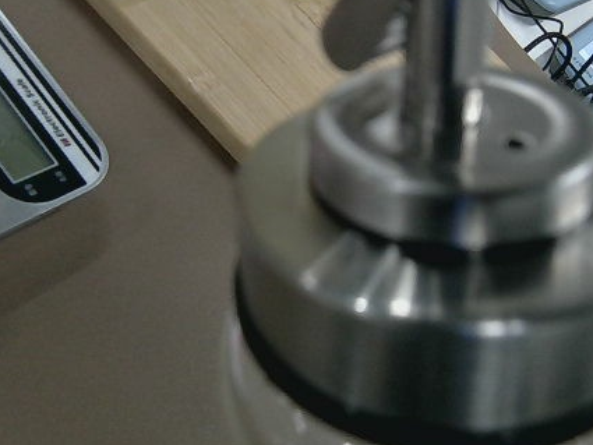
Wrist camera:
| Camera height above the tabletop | 30 centimetres. |
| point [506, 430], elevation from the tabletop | 17 centimetres. |
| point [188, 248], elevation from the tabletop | 0 centimetres. |
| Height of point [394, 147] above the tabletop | 19 centimetres. |
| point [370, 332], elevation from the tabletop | 18 centimetres. |
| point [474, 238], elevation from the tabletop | 19 centimetres. |
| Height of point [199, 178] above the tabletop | 0 centimetres. |
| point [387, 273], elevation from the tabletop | 18 centimetres. |
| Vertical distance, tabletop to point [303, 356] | 15 centimetres. |
